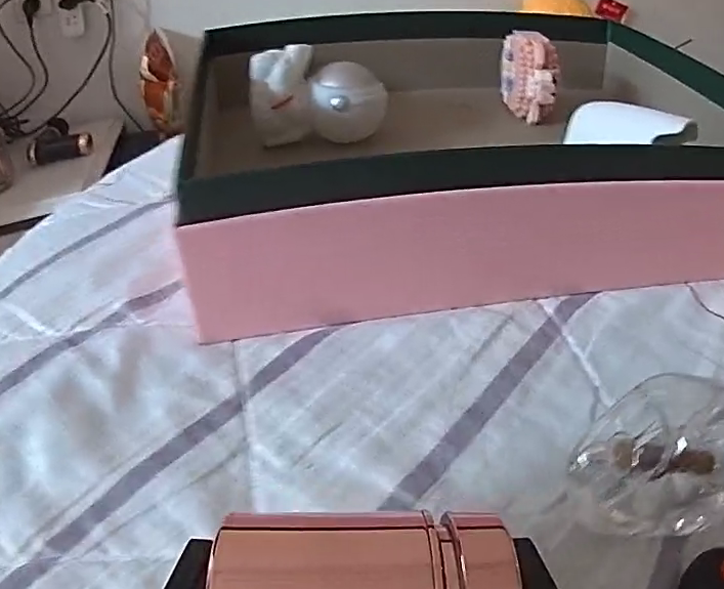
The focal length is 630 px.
What depth does the camera see pixel (520, 516) at?
[A] 6 inches [B] 19 inches [C] 13 inches [D] 9 inches
A
Tell me if pixel (497, 322) is nearer to the camera than 5 inches.
[A] Yes [B] No
B
Does pixel (180, 78) appear deeper in the image than pixel (611, 347)?
[A] Yes [B] No
A
